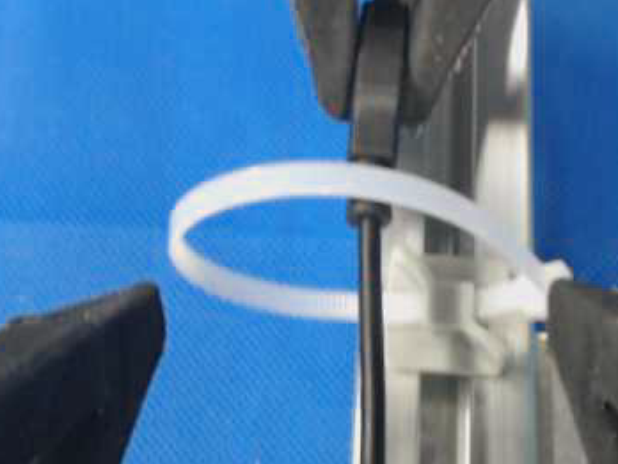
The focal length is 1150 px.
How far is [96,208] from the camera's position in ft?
0.763

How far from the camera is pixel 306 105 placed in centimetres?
24.0

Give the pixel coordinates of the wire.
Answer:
[372,400]

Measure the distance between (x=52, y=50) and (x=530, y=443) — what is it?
13.4 cm

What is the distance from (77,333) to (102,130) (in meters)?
0.123

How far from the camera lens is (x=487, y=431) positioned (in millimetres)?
180

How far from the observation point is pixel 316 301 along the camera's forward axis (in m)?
0.181

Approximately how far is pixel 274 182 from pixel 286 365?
0.078 m

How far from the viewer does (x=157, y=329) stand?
15.5cm

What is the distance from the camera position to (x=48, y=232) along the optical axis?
23.1 cm

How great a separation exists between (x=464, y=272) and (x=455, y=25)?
0.045 metres

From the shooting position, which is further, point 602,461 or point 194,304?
point 194,304

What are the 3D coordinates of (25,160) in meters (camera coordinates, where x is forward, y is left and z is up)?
(0.238, 0.057, 0.014)

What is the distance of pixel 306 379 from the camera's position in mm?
214

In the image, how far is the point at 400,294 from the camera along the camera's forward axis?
7.32 inches

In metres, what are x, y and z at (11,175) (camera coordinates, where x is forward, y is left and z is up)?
(0.237, 0.060, 0.011)

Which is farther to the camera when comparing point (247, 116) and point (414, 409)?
point (247, 116)

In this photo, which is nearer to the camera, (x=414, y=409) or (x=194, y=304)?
(x=414, y=409)
